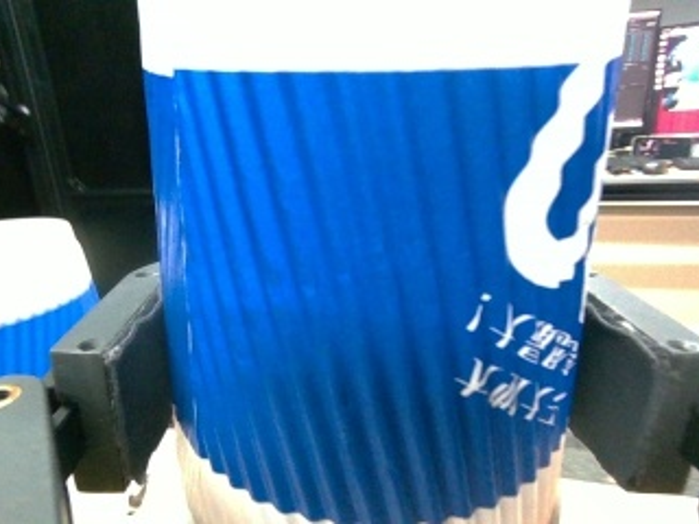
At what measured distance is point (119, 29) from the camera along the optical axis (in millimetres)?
1156

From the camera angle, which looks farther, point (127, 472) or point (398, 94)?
point (127, 472)

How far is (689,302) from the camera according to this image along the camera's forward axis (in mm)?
1382

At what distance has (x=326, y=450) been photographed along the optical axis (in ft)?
0.197

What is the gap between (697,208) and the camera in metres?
1.298

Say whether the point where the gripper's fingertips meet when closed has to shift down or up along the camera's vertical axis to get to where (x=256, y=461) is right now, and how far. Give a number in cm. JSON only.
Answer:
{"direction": "down", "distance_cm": 2.0}

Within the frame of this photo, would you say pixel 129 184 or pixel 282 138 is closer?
pixel 282 138

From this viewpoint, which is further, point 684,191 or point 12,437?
point 684,191

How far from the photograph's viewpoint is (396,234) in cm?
5.2

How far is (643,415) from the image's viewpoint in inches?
2.78

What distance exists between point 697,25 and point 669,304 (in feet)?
2.729

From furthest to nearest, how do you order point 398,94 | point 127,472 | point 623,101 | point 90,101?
point 623,101 → point 90,101 → point 127,472 → point 398,94

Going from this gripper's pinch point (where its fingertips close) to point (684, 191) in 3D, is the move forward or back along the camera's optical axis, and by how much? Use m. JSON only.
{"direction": "forward", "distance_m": 1.171}

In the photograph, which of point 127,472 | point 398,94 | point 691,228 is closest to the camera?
point 398,94

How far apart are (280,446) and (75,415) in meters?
0.030

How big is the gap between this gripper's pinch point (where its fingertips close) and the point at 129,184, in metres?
1.340

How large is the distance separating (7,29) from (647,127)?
1829 millimetres

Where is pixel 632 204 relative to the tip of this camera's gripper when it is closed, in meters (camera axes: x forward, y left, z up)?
(1.207, -0.756, 0.162)

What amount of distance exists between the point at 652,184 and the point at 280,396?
4.872 ft

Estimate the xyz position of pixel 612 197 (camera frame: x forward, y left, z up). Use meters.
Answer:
(1.320, -0.707, 0.174)

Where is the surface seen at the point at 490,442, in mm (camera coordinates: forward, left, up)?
(63, -18, -24)

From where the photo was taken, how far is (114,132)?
1.232 metres

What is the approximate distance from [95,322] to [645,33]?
1.844 meters

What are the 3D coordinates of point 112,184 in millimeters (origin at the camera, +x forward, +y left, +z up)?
(1271, 656, 215)

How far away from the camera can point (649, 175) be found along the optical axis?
1.318 meters

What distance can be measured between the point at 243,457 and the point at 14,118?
1365 millimetres

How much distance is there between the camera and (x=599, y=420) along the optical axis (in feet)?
0.260
